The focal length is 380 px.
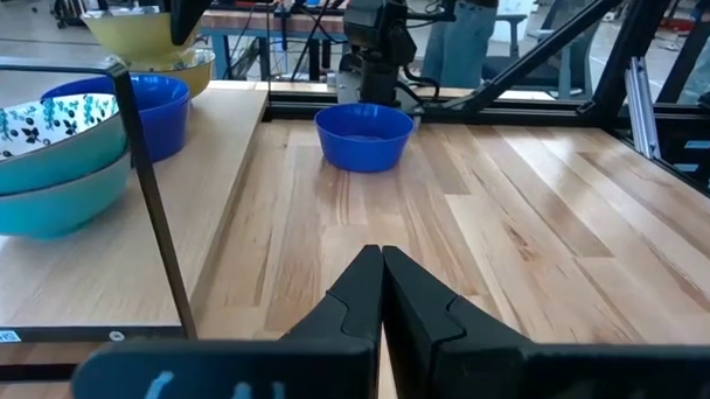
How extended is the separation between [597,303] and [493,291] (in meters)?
0.081

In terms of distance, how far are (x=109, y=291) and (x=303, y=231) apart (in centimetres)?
16.4

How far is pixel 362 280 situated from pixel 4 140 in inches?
11.87

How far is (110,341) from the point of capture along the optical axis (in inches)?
7.92

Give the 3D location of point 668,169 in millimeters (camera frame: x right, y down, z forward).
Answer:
(421, -40, 507)

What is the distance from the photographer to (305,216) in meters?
0.367

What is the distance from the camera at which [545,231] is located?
0.372 metres

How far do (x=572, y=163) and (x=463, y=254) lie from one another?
277mm

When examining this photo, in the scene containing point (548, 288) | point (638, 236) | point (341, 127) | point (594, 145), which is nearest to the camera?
point (548, 288)

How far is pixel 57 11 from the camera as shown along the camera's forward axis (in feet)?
12.346

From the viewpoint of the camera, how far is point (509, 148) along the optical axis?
1.743 feet

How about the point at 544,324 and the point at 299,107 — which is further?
the point at 299,107

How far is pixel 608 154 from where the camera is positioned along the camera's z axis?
1.769 feet

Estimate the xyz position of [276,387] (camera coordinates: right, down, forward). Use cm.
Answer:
(-0.7, 1.8, 3.5)

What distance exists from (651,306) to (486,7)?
5.346 feet

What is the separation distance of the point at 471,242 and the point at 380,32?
30.5 cm

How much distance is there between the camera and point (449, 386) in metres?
0.056

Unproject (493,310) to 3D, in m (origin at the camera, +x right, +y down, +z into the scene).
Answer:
(0.103, 0.083, 0.283)

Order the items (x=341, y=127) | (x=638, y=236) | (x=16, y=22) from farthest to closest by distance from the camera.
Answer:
(x=16, y=22)
(x=341, y=127)
(x=638, y=236)

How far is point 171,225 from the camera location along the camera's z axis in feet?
0.892

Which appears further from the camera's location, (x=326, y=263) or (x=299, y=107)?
(x=299, y=107)

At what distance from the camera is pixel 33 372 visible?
219 millimetres

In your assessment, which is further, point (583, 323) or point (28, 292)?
point (583, 323)
